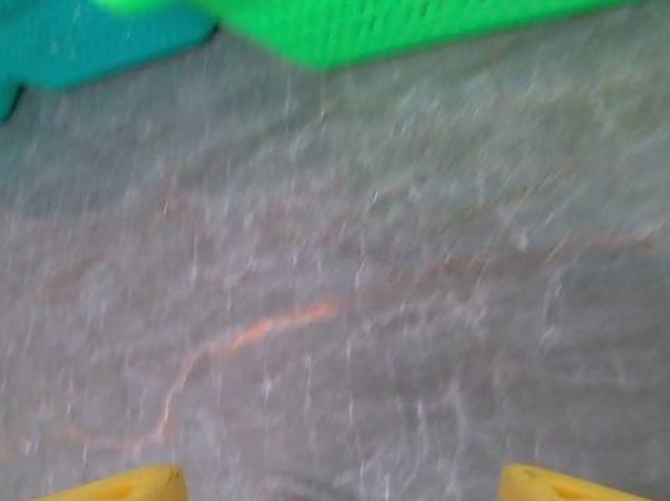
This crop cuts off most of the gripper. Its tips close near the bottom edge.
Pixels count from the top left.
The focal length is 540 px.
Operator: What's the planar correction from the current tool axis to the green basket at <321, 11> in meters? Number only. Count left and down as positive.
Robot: (+0.007, -0.077)
